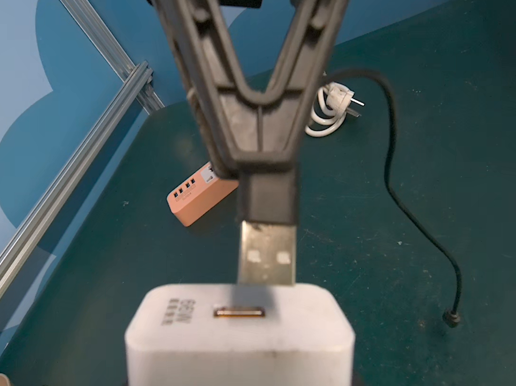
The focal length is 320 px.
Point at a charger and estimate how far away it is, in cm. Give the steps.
Position in the image: (239, 362)
Edge pixels: (126, 363), (352, 363)
Size in pixels = 352 − 126 = 226 px
Physical size ≈ 4.6 cm
Distance from the camera = focal length × physical size / size in pixels = 320 × 4.6 / 226 = 6.5 cm
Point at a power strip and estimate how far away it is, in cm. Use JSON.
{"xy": [199, 201], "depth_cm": 42.6}
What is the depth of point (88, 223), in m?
0.570
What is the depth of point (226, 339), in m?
0.064
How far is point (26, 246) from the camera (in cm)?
50.0
